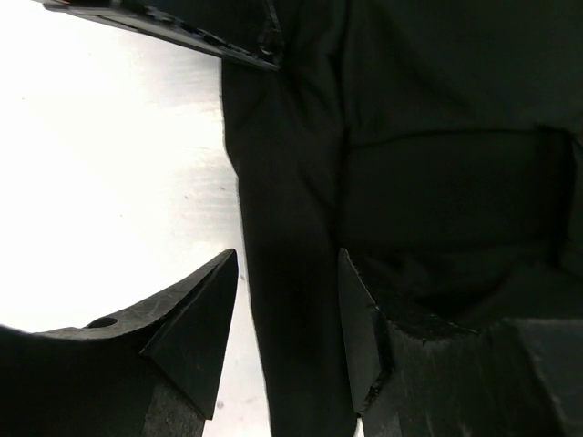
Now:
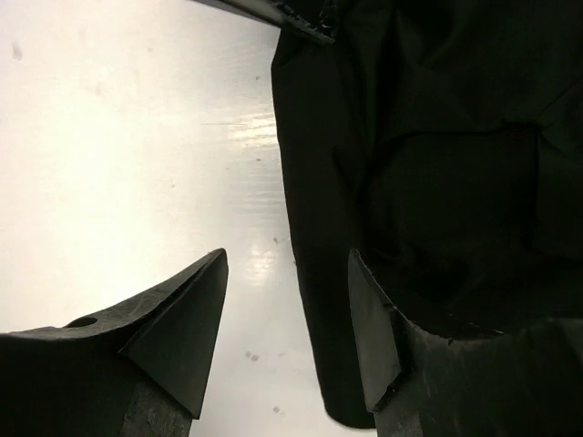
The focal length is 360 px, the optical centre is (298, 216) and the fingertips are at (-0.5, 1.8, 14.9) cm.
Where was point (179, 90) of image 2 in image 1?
[132, 115]
